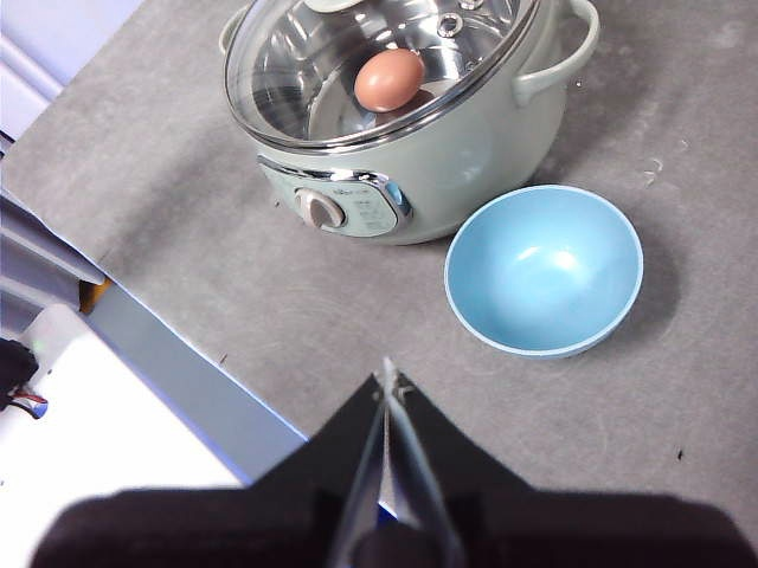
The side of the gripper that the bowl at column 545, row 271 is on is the right.
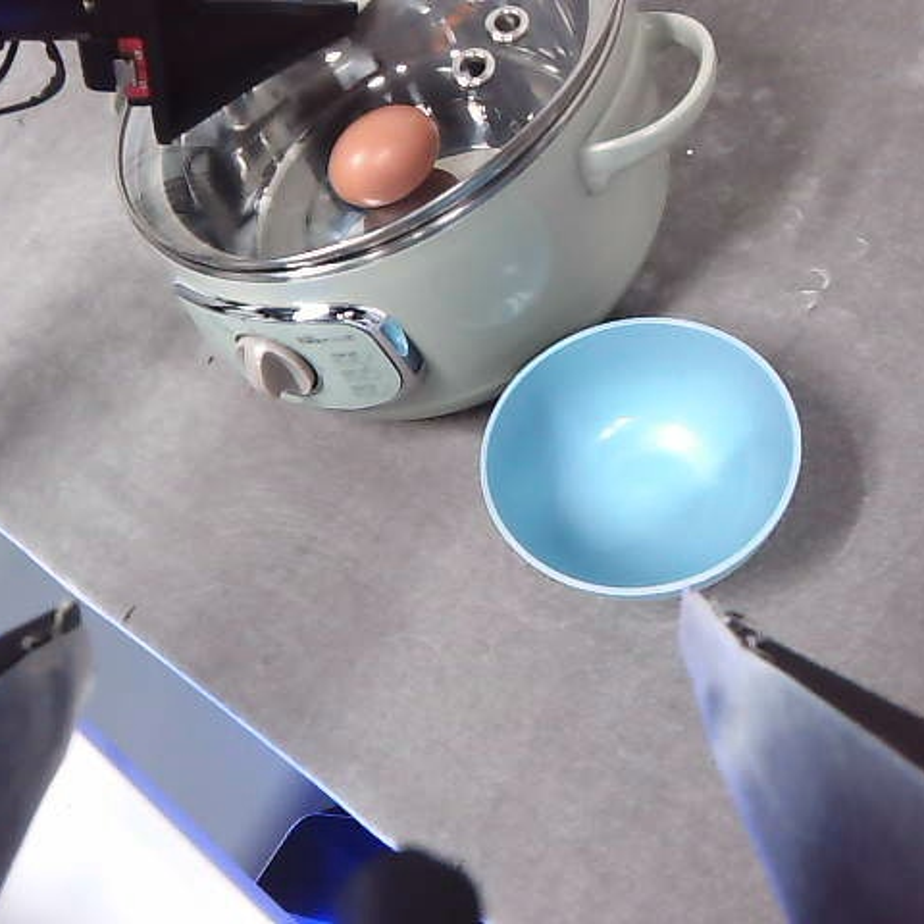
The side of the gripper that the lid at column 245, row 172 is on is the left.
